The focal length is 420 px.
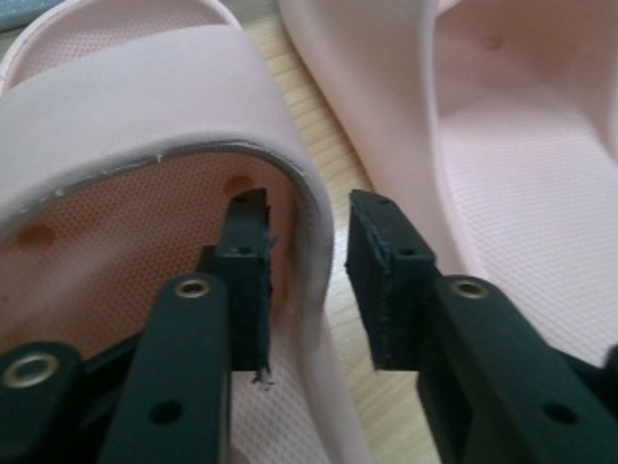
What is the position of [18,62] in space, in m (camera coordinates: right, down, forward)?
(-0.097, -0.056, 0.133)

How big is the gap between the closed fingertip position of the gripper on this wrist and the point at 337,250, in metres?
0.054

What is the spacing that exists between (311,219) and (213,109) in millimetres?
31

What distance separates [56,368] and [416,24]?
0.130 meters

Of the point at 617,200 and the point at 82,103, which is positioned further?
the point at 617,200

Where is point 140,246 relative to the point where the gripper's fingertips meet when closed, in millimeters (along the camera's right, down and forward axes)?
(-51, 9, 22)

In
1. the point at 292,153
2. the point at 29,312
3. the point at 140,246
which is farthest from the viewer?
the point at 140,246

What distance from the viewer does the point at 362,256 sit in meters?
0.097

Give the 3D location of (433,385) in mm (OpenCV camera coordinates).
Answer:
(22, 28, 77)

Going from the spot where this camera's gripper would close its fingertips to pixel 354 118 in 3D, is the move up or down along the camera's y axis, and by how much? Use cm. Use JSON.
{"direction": "up", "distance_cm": 4.1}

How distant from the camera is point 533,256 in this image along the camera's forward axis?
137 mm

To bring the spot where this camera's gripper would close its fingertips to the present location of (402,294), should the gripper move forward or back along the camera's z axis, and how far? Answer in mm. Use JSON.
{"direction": "back", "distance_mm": 26}

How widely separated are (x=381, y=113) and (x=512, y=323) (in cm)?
10.8

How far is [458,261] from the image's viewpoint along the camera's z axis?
0.133m

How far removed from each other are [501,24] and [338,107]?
0.082 metres

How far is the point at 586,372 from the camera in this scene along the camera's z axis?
6.5 centimetres

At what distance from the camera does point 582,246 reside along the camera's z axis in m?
0.142

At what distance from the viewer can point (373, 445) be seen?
13.0 centimetres

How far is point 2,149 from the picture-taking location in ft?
0.251

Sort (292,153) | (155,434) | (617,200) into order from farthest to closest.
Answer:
(617,200), (292,153), (155,434)

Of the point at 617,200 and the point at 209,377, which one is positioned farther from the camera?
the point at 617,200

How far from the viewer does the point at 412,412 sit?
136mm

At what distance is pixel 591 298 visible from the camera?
0.132m

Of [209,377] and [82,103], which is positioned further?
[82,103]

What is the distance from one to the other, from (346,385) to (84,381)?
0.303ft

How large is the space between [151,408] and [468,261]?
10.6cm

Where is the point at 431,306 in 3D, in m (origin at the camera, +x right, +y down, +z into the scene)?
(0.022, 0.013, 0.077)
